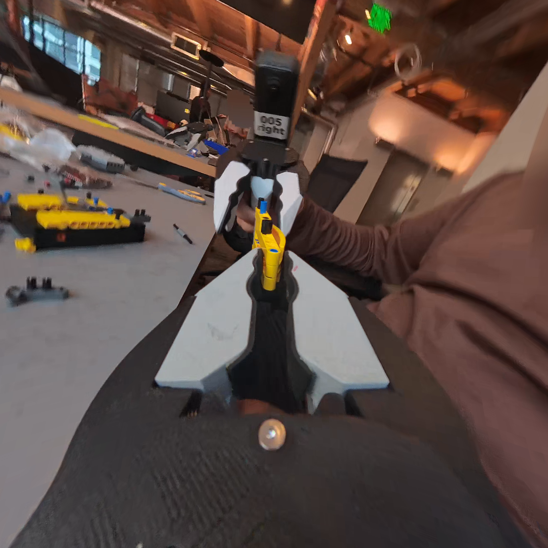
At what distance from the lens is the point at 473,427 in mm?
159

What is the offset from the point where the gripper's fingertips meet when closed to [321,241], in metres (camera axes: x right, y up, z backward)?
(0.088, 0.045, -0.270)

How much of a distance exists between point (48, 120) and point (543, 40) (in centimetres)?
492.7

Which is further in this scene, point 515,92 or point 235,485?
point 515,92

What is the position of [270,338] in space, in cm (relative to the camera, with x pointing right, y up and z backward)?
(-0.5, -9.7, -34.7)

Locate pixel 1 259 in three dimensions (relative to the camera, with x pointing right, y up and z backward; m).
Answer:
(-0.230, 0.012, -0.194)

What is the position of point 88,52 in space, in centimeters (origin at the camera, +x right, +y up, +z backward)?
(-402.5, 480.7, -500.0)

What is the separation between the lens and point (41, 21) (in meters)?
4.53

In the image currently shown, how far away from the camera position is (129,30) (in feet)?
15.84

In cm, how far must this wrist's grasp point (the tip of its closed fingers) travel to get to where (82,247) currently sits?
22.6

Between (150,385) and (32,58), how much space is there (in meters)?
1.26

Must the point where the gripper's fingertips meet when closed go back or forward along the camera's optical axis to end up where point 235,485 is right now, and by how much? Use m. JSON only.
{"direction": "back", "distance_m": 0.109}

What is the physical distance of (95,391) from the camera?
0.13 metres

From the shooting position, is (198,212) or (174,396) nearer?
(174,396)

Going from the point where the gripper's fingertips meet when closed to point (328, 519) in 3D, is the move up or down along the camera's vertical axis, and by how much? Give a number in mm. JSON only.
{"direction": "down", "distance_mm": 57}

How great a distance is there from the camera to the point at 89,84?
292.5 centimetres

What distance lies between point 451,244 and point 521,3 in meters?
3.84

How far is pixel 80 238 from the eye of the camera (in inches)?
9.47

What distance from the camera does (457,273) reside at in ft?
0.81

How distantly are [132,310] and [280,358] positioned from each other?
20.0cm

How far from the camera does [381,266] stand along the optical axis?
17.80 inches

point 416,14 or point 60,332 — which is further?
point 416,14

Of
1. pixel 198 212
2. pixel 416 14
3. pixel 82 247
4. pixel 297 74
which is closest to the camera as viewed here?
pixel 297 74

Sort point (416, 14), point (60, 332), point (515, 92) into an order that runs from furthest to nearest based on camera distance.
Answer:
1. point (515, 92)
2. point (416, 14)
3. point (60, 332)

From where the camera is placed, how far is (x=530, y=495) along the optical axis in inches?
5.36

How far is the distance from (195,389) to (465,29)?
5349 mm

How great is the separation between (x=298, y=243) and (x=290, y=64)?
246mm
